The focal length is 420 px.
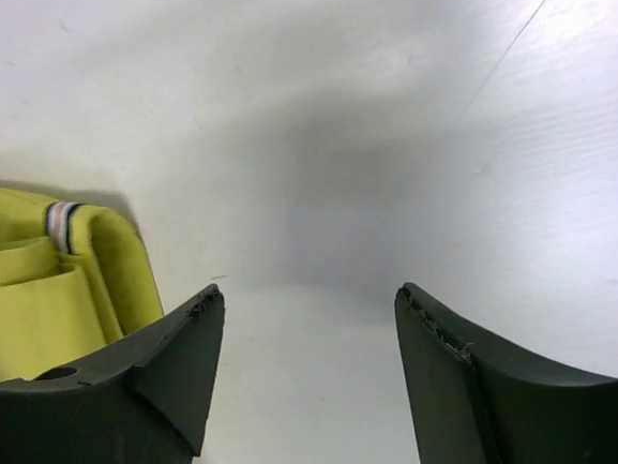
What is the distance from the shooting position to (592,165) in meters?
0.16

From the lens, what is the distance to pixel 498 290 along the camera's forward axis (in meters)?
0.20

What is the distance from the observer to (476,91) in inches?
6.50

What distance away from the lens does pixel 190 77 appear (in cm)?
19.6

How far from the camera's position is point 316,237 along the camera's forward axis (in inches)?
8.30

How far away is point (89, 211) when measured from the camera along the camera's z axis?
21.0 centimetres

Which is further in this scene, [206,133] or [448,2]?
[206,133]

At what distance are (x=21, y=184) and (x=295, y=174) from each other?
174 millimetres

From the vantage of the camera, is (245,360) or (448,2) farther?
(245,360)

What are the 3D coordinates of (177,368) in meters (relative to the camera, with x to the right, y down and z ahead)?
(-0.030, 0.031, 0.096)

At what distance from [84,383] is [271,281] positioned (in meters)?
0.16

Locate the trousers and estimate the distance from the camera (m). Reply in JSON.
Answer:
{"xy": [29, 299], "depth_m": 0.191}

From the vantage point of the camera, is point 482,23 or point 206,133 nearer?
point 482,23

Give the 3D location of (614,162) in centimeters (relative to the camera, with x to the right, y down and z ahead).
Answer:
(11.9, -2.7, 16.1)

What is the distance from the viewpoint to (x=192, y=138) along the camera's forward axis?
0.21 metres

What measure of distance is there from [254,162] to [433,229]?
90 mm

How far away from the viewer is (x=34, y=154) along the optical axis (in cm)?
24.0

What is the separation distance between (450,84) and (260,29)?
0.08 meters
